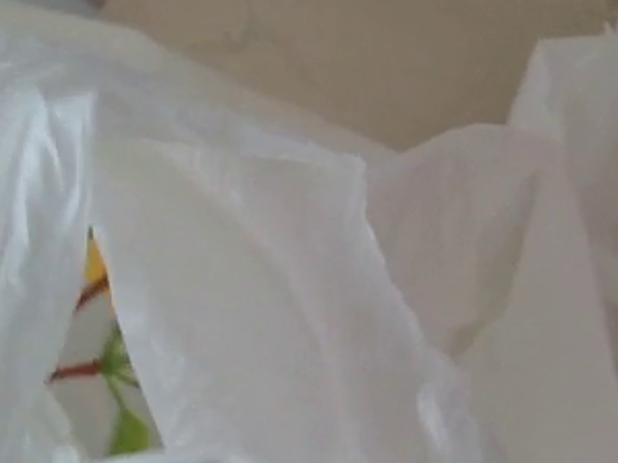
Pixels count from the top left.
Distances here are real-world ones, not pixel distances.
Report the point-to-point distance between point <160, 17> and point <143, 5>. ~1.3 inches
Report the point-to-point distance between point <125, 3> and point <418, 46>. ~13.2 inches
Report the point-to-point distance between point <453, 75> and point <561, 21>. ~2.6 inches
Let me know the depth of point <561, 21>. ~17.2 inches
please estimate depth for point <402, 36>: ~20.1 inches
